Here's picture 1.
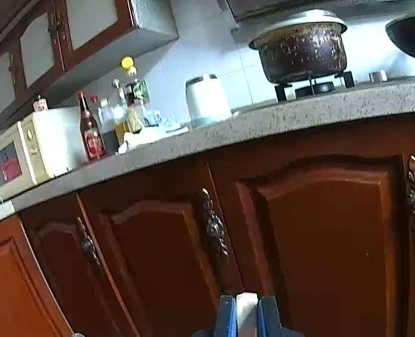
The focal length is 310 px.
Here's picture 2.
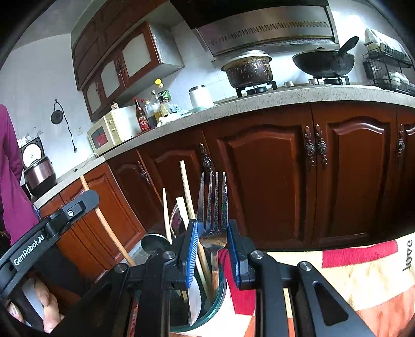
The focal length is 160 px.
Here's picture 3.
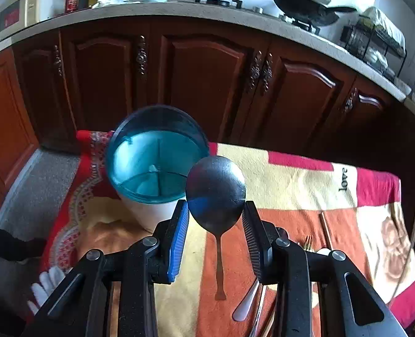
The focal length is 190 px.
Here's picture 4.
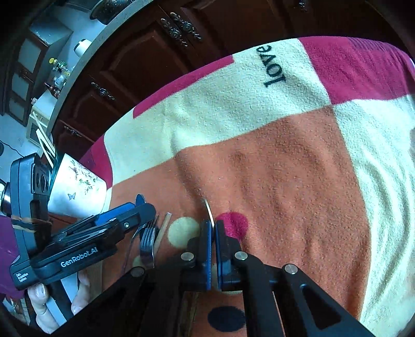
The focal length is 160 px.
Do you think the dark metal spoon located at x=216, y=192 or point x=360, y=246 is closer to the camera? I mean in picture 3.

the dark metal spoon located at x=216, y=192

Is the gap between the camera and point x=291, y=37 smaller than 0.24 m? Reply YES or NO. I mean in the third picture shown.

NO

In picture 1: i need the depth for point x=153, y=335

0.82 m

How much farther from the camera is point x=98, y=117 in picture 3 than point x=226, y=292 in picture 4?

0.64 m

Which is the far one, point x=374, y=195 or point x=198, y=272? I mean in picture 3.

point x=374, y=195

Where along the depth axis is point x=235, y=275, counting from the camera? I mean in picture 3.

0.24 m

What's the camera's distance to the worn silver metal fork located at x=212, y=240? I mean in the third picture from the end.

0.12 m

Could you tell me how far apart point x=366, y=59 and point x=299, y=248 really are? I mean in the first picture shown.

0.74 m

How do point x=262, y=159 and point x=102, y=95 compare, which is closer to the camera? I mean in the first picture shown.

point x=262, y=159

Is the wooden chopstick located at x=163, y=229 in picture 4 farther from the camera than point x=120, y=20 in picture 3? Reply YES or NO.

NO

